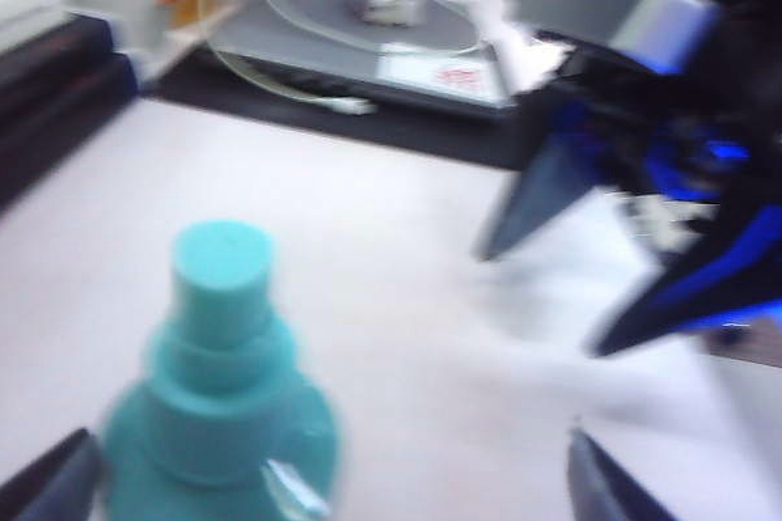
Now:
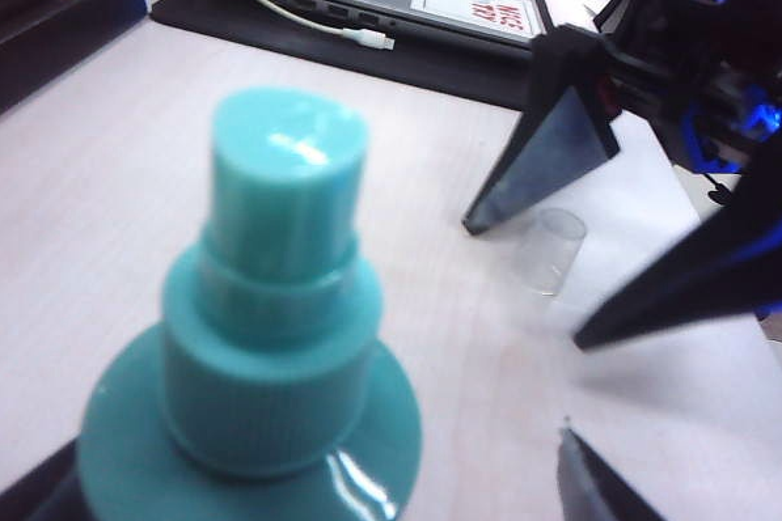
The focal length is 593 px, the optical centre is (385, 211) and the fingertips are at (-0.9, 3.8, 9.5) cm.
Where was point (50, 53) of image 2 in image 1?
[59, 135]
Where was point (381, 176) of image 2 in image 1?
[372, 227]
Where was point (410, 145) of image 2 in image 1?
[390, 201]
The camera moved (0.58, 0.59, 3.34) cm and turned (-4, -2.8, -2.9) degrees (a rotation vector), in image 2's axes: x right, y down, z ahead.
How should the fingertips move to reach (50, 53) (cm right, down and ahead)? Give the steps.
Same point in image 1: (59, 135)
Lens distortion: small
With the camera's turn undone = (59, 135) rotated by (4, 2.8, 2.9) degrees = (97, 79)
Shift in x = 97 − 50 = 47 px
Pixels from centre = 97 − 385 = -288 px
Depth = (focal length × move right − pixels from centre × move ahead) / shift = (593 × 0.58 − (-288) × 3.34) / 47 = (343.94 − (-961.92)) / 47 = 1305.86 / 47 = 27.8 cm
Right of the camera ≈ -15.5 cm
Down from the camera ≈ -7.4 cm
Offset = (right, down, depth) − fingertips = (-15.5, -7.4, 27.8) − (-0.9, 3.8, 9.5) = (-14.6, -11.2, 18.3) cm
Between the fingers? no
